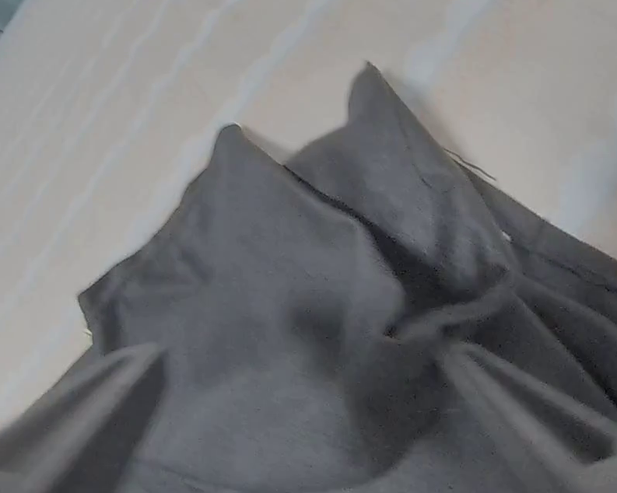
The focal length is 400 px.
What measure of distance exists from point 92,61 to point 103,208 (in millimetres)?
192

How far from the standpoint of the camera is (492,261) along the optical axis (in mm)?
107

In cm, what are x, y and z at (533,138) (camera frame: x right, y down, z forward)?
(7.3, -3.2, 11.8)

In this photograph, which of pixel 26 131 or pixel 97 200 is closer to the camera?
pixel 97 200

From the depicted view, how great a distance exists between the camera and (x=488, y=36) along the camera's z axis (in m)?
0.130

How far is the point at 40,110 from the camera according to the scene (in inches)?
15.82

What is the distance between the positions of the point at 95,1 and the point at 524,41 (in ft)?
1.631

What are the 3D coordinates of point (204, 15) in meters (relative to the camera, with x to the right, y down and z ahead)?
(-0.071, -0.155, 0.237)

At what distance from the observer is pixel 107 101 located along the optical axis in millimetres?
290

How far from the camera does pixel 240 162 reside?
6.41 inches

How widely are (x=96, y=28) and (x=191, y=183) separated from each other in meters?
0.317

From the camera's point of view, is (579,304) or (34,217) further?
(34,217)

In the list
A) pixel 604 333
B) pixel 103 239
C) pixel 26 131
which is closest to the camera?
pixel 604 333

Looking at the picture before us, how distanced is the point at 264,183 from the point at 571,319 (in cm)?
10.9

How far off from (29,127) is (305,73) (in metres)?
0.416

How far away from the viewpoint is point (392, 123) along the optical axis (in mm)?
123

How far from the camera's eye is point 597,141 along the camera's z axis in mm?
106

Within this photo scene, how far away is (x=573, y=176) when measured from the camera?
0.110 metres

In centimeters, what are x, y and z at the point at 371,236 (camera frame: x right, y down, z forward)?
(1.9, -0.3, 12.1)

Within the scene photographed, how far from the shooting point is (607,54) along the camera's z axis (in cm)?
10.4

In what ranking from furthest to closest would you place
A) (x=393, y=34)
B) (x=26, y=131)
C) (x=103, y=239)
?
(x=26, y=131)
(x=103, y=239)
(x=393, y=34)

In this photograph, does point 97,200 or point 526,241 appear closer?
point 526,241

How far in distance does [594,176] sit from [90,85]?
1.256 feet
